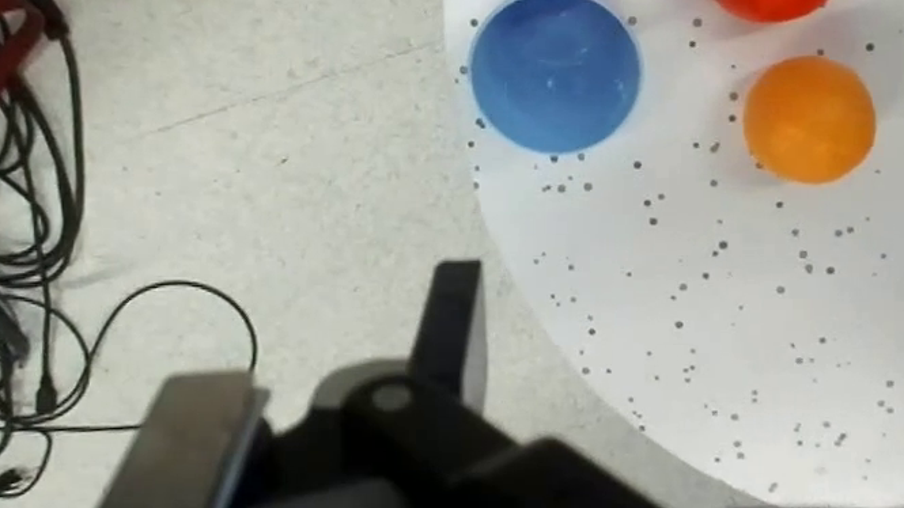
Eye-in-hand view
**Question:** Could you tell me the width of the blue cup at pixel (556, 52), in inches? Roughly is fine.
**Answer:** 2 in

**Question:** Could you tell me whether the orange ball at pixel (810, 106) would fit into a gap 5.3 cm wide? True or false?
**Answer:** true

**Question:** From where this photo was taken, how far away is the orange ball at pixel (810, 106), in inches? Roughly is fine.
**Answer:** 12 in

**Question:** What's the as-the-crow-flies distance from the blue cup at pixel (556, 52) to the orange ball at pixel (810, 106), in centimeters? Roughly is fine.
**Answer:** 9 cm

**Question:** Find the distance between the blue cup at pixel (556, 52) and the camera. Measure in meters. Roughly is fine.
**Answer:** 0.27 m

